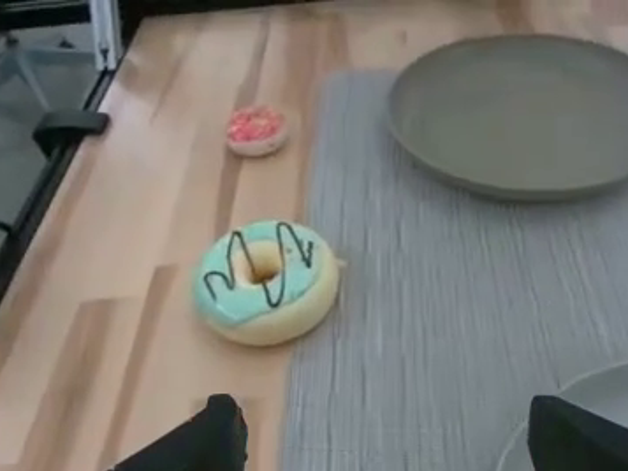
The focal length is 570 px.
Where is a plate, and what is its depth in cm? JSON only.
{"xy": [533, 115], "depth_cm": 42.2}
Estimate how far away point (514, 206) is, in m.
0.372
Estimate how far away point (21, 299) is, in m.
0.360
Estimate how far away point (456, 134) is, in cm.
41.5
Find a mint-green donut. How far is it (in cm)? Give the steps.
Pixel: (233, 301)
Edge pixels: (196, 295), (320, 241)
Apparent span = √((320 - 196)² + (295 - 241)²) = 135 px
Actual span ≈ 7.6 cm
Depth = focal length × actual span / apparent span = 570 × 7.6 / 135 = 32.1 cm
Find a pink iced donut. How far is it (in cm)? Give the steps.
Pixel: (255, 129)
Edge pixels: (227, 131), (287, 131)
Apparent span = 287 - 227 = 60 px
Actual span ≈ 4.5 cm
Depth = focal length × actual span / apparent span = 570 × 4.5 / 60 = 42.8 cm
